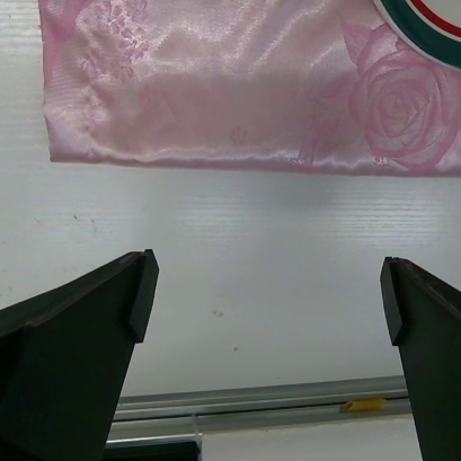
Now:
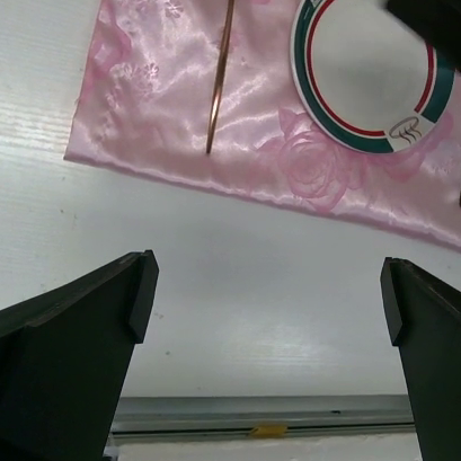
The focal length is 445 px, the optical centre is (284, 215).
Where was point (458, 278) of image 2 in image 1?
out of view
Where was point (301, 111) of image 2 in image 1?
[379, 22]
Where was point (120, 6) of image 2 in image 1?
out of view
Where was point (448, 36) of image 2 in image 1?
out of view
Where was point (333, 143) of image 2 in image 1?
[433, 66]
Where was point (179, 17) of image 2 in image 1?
out of view
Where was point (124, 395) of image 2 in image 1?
[196, 390]
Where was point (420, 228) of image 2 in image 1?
out of view
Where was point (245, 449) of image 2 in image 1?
[336, 429]
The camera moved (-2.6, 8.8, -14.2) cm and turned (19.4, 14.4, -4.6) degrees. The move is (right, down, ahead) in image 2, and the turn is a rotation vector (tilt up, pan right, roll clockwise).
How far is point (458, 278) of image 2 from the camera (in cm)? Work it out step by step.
Same point in image 1: out of view, so can't triangulate
Depth by eye ≈ 56.5 cm
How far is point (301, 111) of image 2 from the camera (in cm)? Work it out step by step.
Same point in image 1: (379, 22)
Lens distortion: small
With the camera's turn undone = (379, 22) rotated by (-19.4, -14.4, 4.6) degrees = (270, 189)
Shift in y = 189 − 111 = 78 px
Pixels from centre = 189 − 215 = -26 px
Depth = (focal length × move down − pixels from centre × move ahead) ÷ shift = (445 × 8.8 − (-26) × (-14.2)) ÷ 78 = (3916 − 369.2) ÷ 78 = 3546.8 ÷ 78 = 45.5 cm
